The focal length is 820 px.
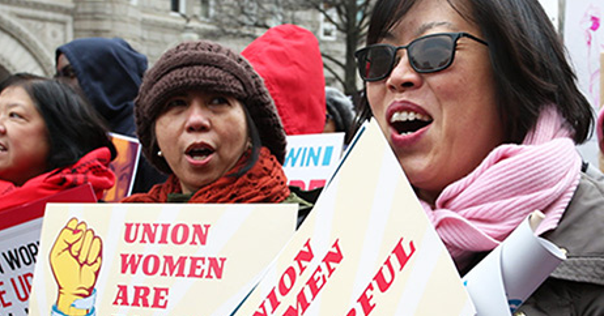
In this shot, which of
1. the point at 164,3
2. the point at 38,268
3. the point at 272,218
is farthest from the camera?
the point at 164,3

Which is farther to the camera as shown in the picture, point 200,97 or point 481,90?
point 200,97

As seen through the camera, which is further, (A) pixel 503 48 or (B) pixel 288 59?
(B) pixel 288 59

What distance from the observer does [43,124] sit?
3.25 metres

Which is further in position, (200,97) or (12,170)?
(12,170)

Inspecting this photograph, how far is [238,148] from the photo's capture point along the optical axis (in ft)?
8.49

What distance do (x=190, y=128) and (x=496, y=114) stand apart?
44.4 inches

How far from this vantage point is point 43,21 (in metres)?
24.1

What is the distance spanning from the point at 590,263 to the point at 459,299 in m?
0.36

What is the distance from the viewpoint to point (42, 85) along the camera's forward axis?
10.8ft

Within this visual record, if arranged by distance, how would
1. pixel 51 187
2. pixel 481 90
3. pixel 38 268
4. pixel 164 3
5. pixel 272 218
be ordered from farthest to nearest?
pixel 164 3 > pixel 51 187 > pixel 38 268 > pixel 272 218 > pixel 481 90

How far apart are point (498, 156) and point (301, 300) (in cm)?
46

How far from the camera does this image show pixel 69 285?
2.32 meters

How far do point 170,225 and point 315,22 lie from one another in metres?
24.2

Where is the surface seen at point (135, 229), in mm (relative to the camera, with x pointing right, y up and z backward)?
(-462, -197, -2260)

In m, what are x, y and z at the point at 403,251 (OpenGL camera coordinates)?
(0.15, -0.14, -1.25)

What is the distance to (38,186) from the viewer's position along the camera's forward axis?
3016 millimetres

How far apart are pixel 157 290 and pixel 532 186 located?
3.55ft

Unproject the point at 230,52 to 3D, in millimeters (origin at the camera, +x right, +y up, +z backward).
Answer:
(-229, 336, -2650)

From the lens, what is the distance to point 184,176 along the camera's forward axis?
2534 mm

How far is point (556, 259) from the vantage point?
1.12 meters

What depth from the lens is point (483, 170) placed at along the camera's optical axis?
153cm

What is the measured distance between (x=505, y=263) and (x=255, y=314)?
51cm
